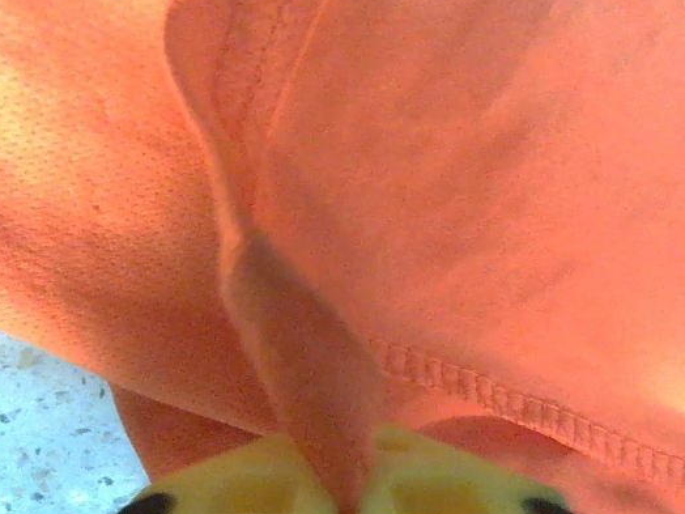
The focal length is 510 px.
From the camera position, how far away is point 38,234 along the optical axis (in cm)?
9.5

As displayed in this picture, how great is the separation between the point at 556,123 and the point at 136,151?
96mm

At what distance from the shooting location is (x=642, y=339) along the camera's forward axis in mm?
142

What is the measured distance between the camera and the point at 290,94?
0.104 metres

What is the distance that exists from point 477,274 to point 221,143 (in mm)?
68

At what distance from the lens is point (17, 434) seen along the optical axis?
0.109 metres

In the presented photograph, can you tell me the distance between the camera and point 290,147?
0.107m

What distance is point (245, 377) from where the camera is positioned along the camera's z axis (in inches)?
4.18

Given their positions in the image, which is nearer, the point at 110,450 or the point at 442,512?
the point at 442,512

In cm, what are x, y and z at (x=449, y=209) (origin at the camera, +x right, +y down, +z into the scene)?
(2.5, -1.1, 12.1)

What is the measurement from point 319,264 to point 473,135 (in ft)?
0.154

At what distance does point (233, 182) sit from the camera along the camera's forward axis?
0.332 feet

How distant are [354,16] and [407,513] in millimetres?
91

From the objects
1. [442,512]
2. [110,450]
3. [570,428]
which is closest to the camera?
[442,512]

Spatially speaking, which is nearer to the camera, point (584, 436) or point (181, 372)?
point (181, 372)

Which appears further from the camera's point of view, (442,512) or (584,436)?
(584,436)

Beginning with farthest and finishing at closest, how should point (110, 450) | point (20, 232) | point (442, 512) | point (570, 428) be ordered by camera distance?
point (570, 428) → point (110, 450) → point (20, 232) → point (442, 512)

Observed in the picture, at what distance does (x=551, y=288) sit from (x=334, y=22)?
84 mm

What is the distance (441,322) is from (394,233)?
0.025 m

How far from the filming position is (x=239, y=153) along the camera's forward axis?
10.2 cm

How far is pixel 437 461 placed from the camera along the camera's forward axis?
0.072 meters

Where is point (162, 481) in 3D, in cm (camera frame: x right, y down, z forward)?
(-2.4, 3.0, 6.6)

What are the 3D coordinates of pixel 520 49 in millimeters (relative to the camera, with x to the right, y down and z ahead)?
(41, -48, 117)
